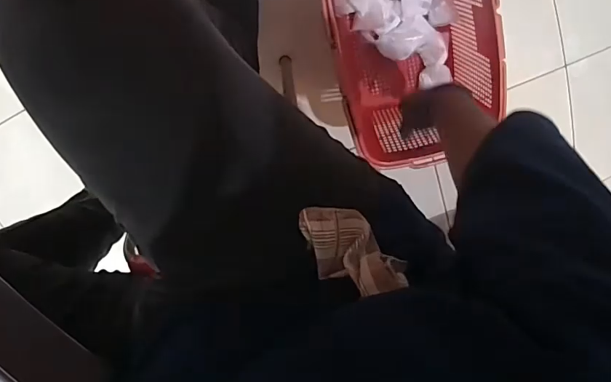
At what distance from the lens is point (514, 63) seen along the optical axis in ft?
2.983

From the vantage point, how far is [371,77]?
0.910 m

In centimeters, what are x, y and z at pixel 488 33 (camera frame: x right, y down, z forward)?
(32.0, -26.0, 68.7)

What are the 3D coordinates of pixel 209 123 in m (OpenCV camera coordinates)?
(-0.070, -0.049, 0.319)

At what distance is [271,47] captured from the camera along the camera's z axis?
86.1 centimetres

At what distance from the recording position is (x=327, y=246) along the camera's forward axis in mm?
351

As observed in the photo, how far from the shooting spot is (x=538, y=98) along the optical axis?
0.954 metres

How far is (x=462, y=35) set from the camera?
2.644ft

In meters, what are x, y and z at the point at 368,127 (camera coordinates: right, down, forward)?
(0.122, -0.121, 0.849)

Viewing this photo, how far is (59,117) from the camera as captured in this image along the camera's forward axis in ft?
1.051

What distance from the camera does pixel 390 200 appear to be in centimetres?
44.2

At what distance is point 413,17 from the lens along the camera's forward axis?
81.0 cm
